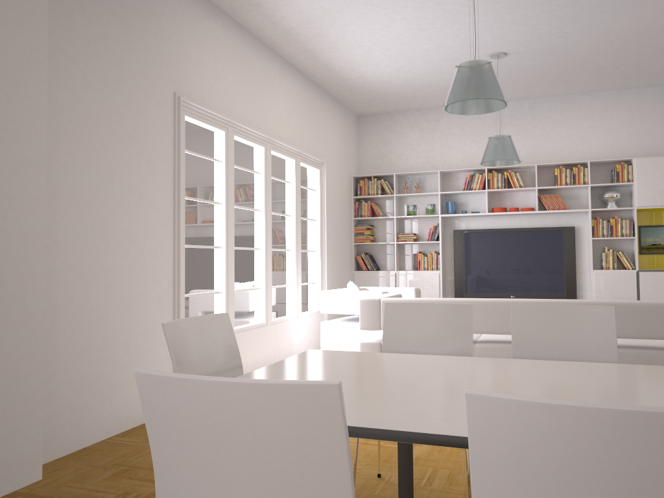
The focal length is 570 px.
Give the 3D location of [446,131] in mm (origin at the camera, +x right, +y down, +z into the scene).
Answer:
(1743, -1599, 8756)

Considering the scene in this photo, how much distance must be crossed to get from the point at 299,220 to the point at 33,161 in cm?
400

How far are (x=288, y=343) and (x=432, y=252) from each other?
2.95 meters

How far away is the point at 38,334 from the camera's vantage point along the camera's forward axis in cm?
309

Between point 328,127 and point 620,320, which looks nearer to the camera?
point 620,320

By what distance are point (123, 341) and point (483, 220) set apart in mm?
5851

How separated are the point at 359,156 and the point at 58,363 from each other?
21.3 ft

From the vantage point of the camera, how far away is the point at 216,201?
17.2 feet

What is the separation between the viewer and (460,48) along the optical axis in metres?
6.35

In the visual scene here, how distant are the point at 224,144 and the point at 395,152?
4.22 metres

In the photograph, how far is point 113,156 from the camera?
155 inches

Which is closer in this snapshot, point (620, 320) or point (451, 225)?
point (620, 320)

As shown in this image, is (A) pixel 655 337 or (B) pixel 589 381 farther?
(A) pixel 655 337

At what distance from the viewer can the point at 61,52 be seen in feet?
11.6

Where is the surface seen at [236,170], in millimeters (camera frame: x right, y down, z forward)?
(-933, -644, 5606)

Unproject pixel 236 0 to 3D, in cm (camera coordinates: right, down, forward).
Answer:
(-86, -212, 515)

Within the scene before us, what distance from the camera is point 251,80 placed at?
5.85m

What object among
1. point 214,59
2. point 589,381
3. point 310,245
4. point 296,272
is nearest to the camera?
point 589,381

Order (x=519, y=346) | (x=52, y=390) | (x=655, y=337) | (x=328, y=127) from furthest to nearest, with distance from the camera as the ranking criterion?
(x=328, y=127) → (x=655, y=337) → (x=52, y=390) → (x=519, y=346)

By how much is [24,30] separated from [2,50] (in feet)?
0.66

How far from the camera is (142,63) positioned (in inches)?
167

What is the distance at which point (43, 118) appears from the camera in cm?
316

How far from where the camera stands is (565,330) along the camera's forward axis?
281cm
